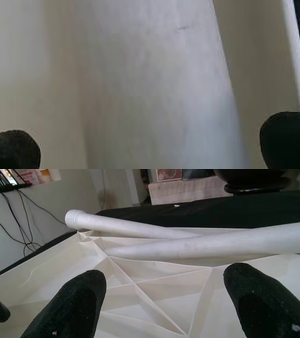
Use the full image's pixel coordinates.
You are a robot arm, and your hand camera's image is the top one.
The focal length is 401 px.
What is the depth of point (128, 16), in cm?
9.7
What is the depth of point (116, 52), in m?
0.097
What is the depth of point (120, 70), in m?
0.097
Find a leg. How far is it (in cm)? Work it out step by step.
Position in the image: (153, 91)
Edge pixels: (85, 95), (226, 65)
Size in the image = √((226 - 85)² + (95 - 65)²) = 144 px
Actual size ≈ 3.6 cm
Distance from the camera = focal length · actual size / size in the image = 401 · 3.6 / 144 = 10.0 cm
